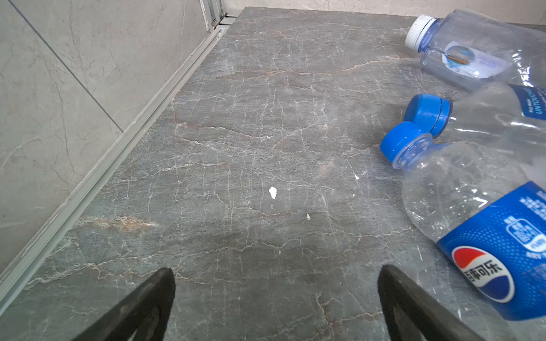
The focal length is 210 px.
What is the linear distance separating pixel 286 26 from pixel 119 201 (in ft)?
1.03

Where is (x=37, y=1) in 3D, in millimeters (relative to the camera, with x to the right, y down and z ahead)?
(-212, -142, 187)

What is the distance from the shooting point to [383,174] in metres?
0.18

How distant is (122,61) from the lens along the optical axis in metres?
0.27

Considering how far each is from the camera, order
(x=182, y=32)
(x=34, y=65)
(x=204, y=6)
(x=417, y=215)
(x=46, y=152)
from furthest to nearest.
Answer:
(x=204, y=6) > (x=182, y=32) > (x=46, y=152) > (x=34, y=65) > (x=417, y=215)

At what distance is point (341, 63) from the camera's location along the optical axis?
261 millimetres

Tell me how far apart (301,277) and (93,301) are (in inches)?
5.41

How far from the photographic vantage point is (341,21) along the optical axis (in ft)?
1.05

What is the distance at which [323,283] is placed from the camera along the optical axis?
0.451 ft

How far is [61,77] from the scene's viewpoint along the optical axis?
0.706 ft

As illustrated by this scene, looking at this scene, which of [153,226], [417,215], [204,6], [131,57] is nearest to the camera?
[417,215]

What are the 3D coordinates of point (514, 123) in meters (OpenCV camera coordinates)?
(0.160, -0.029, 0.135)

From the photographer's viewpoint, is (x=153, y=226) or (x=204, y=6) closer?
(x=153, y=226)

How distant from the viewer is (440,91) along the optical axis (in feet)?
0.74

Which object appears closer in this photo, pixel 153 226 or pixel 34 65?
pixel 153 226

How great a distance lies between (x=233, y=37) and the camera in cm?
31.5

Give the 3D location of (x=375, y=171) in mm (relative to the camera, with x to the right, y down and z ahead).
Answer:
(88, 1, 178)

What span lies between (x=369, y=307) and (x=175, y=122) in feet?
0.75

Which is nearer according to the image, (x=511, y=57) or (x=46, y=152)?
(x=511, y=57)

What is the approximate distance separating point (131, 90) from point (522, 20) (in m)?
0.58

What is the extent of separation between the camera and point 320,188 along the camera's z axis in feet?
0.57

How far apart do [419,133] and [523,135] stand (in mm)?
64

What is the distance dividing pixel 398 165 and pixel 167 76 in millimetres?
359
